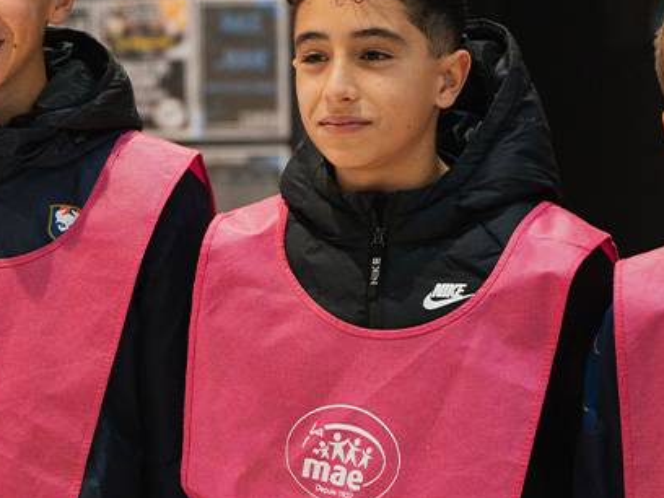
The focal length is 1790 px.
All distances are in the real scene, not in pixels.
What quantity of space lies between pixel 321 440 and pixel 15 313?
1.38ft

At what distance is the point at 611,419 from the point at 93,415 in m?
0.63

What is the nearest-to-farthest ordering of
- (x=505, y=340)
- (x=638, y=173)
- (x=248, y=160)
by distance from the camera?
(x=505, y=340), (x=248, y=160), (x=638, y=173)

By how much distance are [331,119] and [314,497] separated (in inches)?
18.0

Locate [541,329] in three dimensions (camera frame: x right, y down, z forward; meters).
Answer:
(0.24, 0.09, 2.09)

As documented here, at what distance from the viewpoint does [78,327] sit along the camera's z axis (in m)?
2.20

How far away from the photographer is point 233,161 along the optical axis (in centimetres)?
447

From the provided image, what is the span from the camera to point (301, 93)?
2216 mm

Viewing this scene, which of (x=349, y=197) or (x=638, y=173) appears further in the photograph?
(x=638, y=173)

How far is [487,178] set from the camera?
7.05 ft

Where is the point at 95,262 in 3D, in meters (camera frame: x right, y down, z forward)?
(-0.29, 0.02, 2.22)

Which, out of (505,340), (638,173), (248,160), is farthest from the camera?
(638,173)

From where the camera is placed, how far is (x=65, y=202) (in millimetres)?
2260

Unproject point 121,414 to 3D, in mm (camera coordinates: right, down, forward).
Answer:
(-262, 206, 2219)

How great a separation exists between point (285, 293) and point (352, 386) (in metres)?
0.15

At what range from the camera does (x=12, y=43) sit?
7.43ft

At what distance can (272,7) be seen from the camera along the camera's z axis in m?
4.40

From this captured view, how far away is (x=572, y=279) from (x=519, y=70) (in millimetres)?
291

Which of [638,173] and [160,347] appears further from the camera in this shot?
[638,173]

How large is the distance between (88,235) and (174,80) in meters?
2.30

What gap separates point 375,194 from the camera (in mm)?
2206

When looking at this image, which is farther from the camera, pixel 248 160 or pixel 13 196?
pixel 248 160

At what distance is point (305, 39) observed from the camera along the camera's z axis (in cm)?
222
